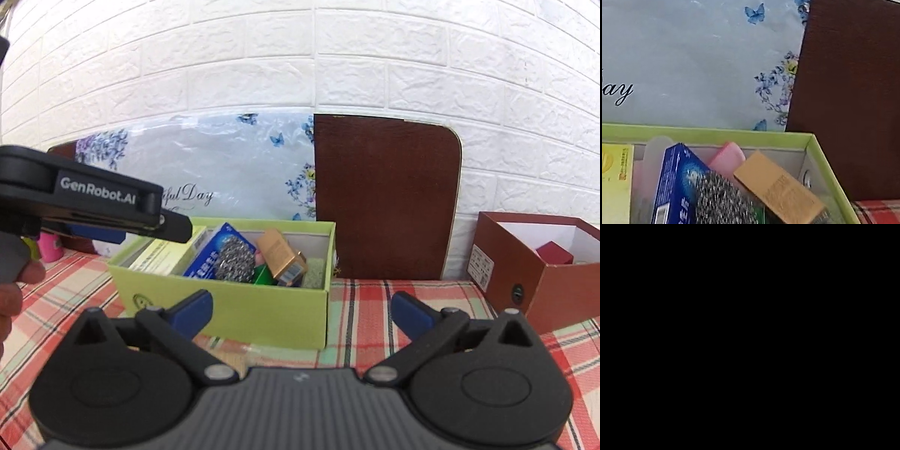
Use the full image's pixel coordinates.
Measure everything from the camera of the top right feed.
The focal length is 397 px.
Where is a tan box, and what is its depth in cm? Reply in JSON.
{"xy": [781, 194], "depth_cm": 30.7}
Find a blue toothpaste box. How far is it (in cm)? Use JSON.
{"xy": [675, 204], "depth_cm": 28.8}
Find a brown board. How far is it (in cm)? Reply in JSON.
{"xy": [872, 87], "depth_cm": 40.2}
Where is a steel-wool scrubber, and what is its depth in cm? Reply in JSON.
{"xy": [725, 213], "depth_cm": 28.4}
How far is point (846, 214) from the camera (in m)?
0.32
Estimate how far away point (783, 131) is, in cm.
40.8
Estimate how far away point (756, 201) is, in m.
0.32
